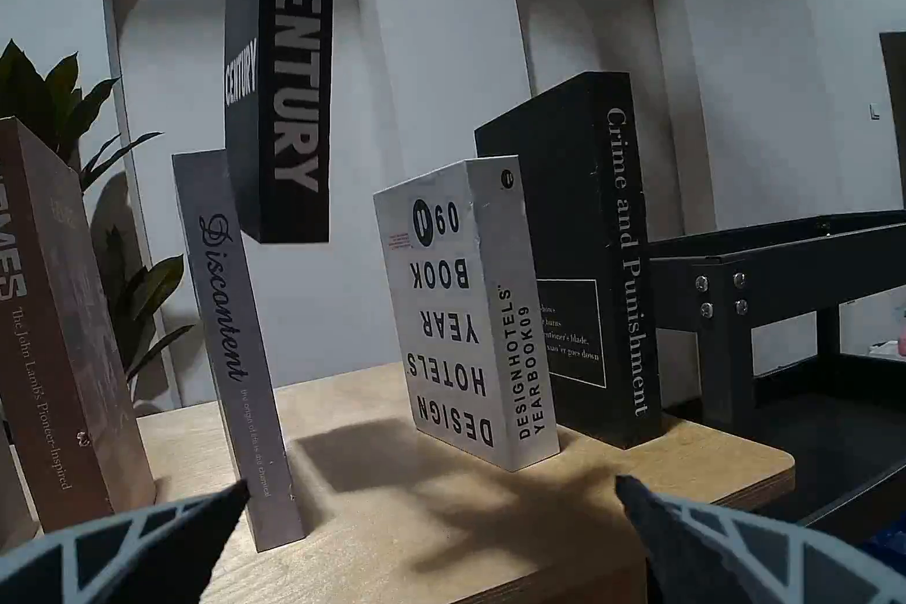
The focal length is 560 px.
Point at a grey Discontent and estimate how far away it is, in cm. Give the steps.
Pixel: (235, 345)
Endpoints: (191, 153), (285, 544)
Size in the image = √((285 - 191)² + (544 - 153)²) = 402 px
True size ≈ 23.9 cm
Depth = focal length × true size / size in the image = 560 × 23.9 / 402 = 33.3 cm
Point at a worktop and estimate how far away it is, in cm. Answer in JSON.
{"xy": [436, 574], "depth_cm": 28.9}
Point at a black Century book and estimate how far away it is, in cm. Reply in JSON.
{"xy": [284, 91], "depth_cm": 34.1}
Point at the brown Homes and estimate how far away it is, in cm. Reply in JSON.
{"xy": [11, 283], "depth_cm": 27.4}
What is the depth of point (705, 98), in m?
2.138
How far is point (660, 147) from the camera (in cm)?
231.4
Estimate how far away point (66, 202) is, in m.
0.368
